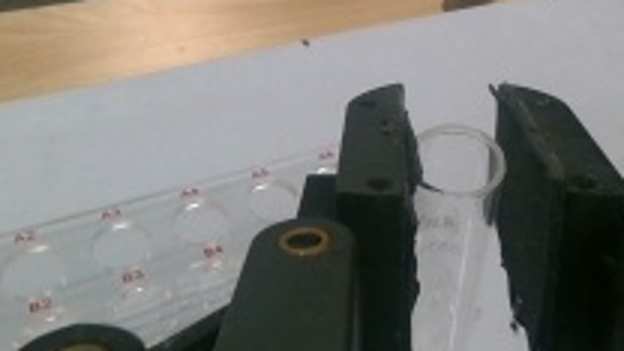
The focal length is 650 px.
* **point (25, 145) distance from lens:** 31.5 centimetres
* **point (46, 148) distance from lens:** 31.5 centimetres
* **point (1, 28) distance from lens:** 39.7 centimetres
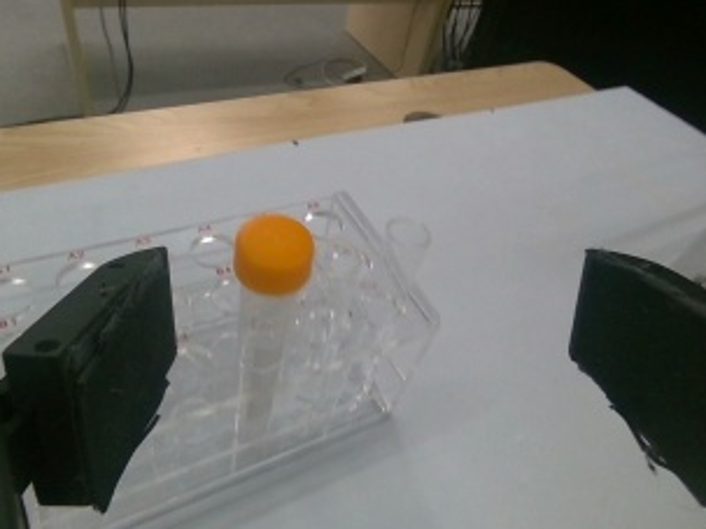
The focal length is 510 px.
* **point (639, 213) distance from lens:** 39.8 centimetres
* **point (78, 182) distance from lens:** 30.6 centimetres
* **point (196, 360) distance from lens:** 15.8 centimetres
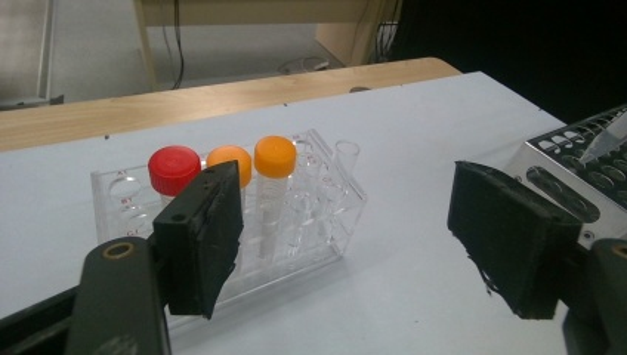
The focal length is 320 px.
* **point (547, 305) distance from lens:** 7.0 centimetres
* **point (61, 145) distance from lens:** 30.2 centimetres
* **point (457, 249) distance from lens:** 28.8 centimetres
